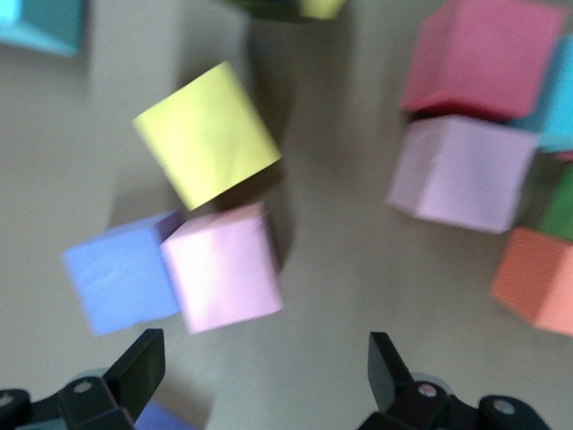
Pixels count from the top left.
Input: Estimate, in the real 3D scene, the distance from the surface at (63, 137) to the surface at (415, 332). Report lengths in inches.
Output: 12.6
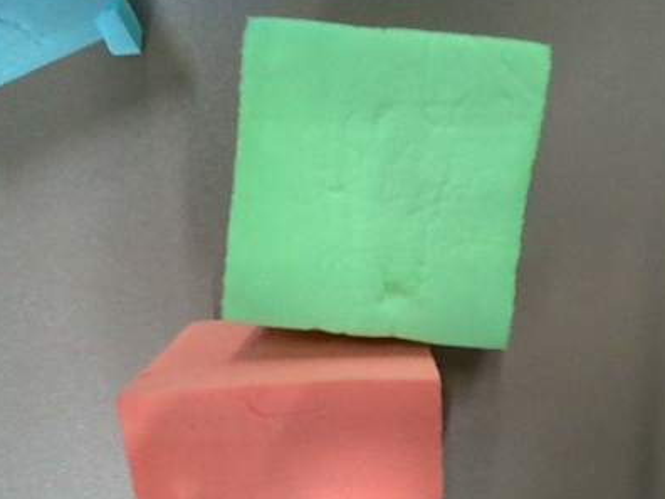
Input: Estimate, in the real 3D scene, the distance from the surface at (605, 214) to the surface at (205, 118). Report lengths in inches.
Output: 4.7
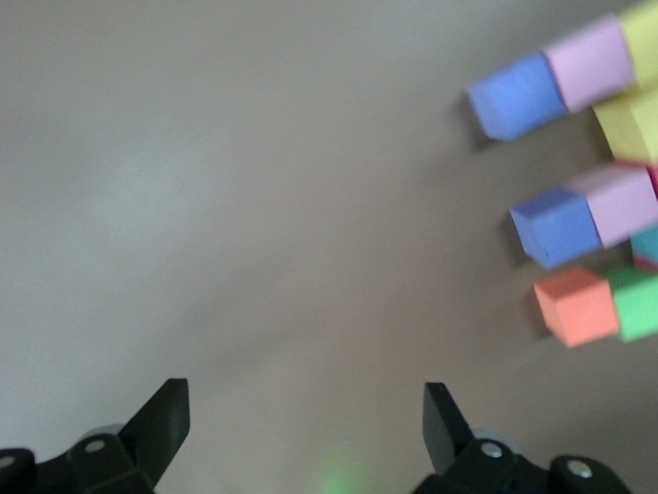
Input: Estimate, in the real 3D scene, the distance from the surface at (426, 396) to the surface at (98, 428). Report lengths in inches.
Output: 24.5
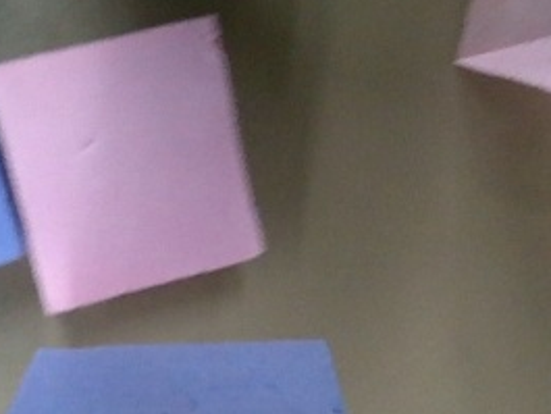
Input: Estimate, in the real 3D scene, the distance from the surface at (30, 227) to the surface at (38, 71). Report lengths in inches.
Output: 1.5
